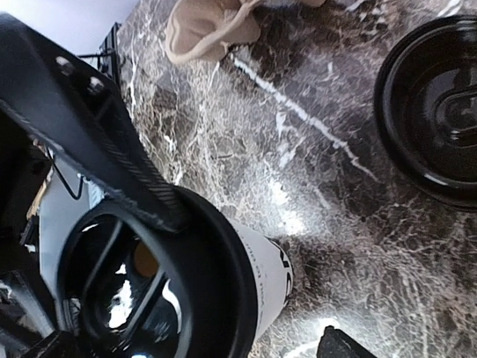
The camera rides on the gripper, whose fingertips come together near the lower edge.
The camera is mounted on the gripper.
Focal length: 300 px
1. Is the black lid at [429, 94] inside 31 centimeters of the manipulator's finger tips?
yep
